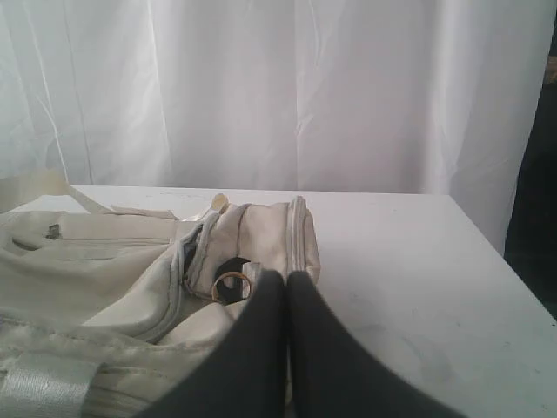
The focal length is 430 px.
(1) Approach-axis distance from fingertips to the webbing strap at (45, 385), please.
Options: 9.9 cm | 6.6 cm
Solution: 6.6 cm
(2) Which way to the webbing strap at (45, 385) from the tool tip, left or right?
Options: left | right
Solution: left
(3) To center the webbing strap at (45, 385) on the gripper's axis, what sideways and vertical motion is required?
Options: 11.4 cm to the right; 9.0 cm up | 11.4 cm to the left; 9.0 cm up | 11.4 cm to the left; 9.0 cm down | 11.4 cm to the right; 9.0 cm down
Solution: 11.4 cm to the left; 9.0 cm down
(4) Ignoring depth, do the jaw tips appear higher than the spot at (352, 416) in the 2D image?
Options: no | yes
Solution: yes
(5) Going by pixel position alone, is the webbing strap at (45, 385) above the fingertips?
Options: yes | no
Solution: no
